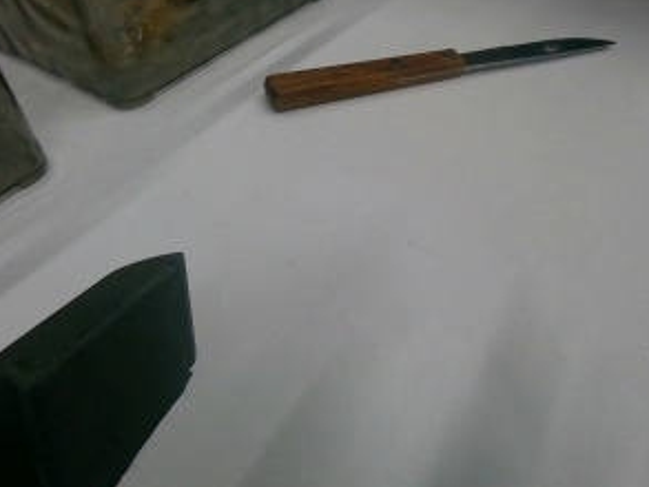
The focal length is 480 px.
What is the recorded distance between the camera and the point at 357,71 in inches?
8.60

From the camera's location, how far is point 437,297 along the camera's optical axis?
153mm

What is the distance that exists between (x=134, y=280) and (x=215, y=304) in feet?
0.258

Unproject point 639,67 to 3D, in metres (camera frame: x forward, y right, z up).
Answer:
(0.250, 0.178, 0.100)

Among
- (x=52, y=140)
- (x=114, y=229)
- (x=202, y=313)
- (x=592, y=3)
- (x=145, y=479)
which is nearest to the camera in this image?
(x=145, y=479)

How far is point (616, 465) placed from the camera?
0.120 m

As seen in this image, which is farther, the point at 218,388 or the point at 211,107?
the point at 211,107

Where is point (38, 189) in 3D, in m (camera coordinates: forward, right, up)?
(0.180, -0.099, 0.019)

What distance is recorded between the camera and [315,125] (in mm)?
208

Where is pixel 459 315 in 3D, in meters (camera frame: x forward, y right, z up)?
(0.149, 0.043, -0.023)

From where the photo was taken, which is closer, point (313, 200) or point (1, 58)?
point (313, 200)

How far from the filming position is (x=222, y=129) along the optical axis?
0.671 ft

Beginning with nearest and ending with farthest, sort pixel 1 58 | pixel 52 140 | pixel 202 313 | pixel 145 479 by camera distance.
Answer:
pixel 145 479, pixel 202 313, pixel 52 140, pixel 1 58

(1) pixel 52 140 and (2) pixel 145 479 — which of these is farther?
(1) pixel 52 140

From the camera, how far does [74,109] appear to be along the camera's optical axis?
8.25 inches

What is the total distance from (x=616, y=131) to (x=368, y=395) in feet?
0.577

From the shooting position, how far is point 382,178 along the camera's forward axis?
188mm

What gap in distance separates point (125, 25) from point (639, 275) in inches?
8.27

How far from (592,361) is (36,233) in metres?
0.182

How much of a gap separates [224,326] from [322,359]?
31 millimetres

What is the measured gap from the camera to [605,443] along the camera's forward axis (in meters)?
0.124

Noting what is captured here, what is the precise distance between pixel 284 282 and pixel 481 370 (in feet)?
0.218

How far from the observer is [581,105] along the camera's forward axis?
0.224 m
